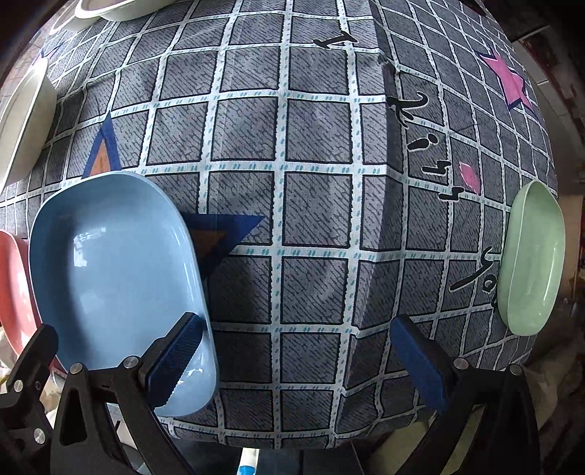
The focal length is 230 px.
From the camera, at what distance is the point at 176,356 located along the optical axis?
3.01 inches

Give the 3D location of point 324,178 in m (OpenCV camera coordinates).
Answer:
(0.018, -0.039, 0.126)

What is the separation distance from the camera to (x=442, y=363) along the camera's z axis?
6.0cm

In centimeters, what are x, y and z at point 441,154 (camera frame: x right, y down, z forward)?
(10.5, -6.5, 12.6)

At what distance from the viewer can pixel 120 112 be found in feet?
0.349

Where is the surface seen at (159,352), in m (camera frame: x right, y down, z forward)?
(-0.052, 0.041, 0.069)

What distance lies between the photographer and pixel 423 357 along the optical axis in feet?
0.224

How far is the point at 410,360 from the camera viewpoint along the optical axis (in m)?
0.078

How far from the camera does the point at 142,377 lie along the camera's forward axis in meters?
0.055

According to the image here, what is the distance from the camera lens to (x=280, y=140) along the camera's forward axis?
0.122 m

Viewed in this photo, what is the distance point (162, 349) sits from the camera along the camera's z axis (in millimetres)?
71

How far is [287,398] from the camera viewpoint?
0.441 ft
